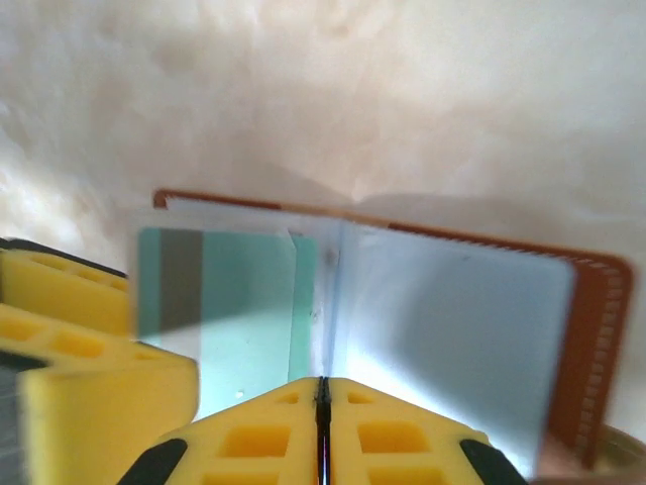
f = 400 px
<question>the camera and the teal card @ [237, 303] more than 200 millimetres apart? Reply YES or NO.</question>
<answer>NO.</answer>
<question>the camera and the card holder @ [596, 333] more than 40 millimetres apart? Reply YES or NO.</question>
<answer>YES.</answer>
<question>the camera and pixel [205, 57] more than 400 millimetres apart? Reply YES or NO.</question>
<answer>NO.</answer>
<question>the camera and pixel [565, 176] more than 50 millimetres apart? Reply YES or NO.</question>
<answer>YES.</answer>
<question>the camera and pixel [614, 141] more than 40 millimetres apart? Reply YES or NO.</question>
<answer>YES.</answer>
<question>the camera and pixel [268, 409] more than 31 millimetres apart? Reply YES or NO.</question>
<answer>YES.</answer>
